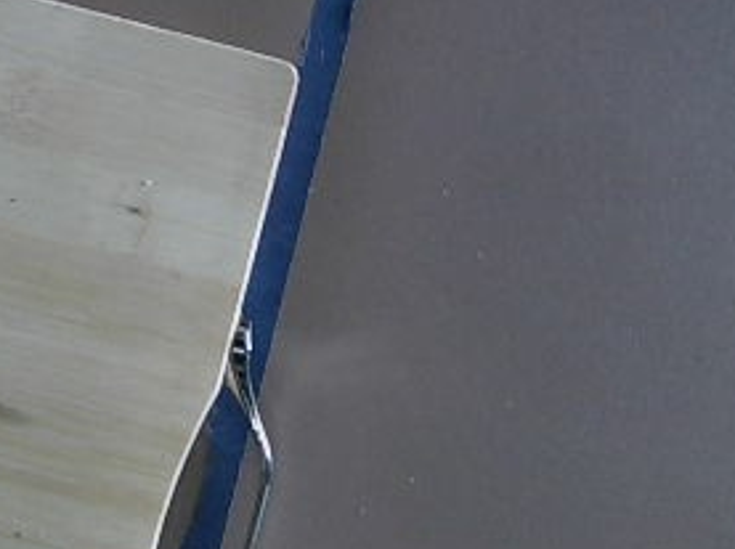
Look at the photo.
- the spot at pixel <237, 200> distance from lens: 297 millimetres.
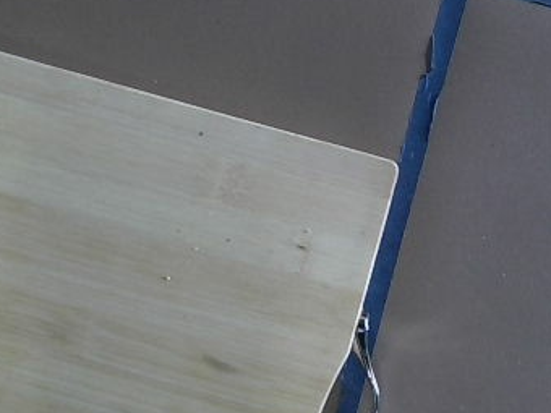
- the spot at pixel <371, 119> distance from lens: 313 millimetres.
